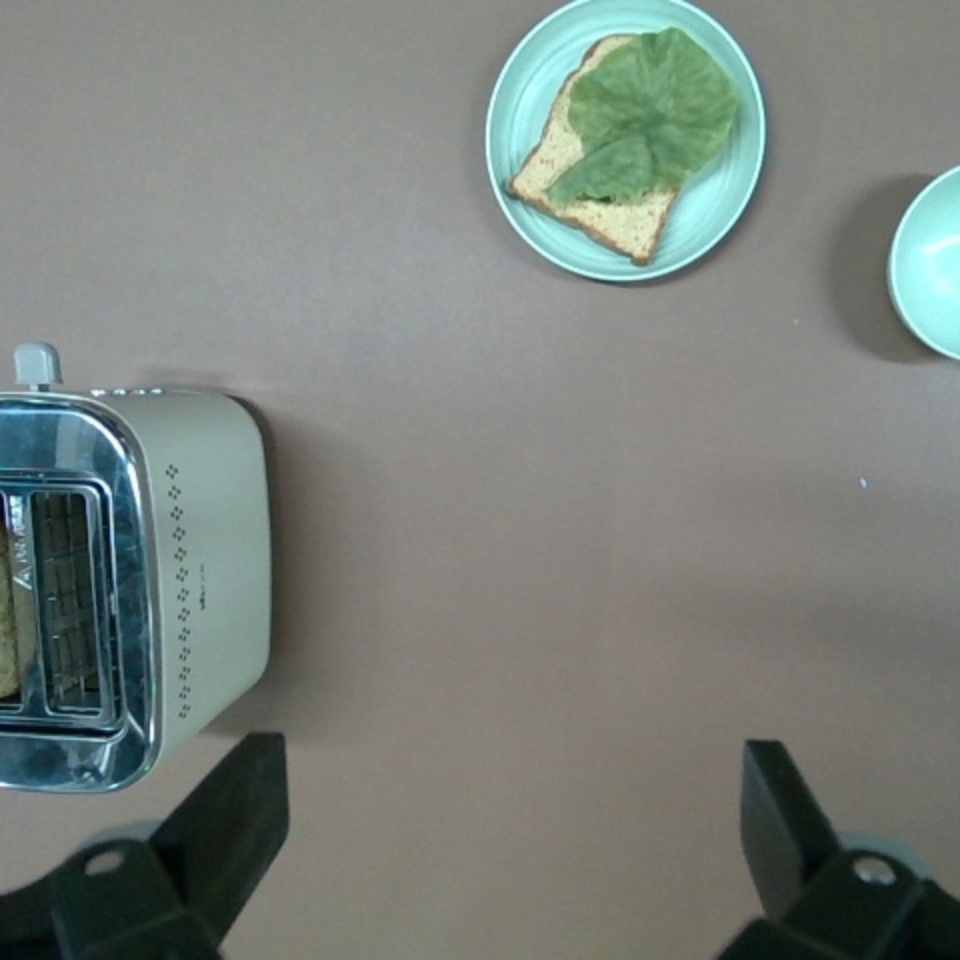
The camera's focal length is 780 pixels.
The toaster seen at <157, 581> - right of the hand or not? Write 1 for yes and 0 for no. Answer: 0
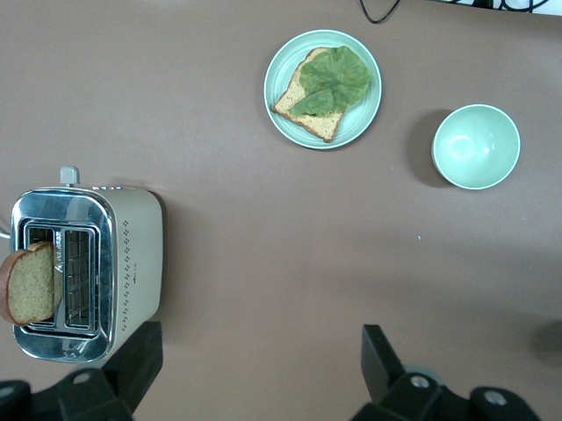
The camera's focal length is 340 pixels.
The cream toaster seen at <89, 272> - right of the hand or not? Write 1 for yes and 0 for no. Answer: 0
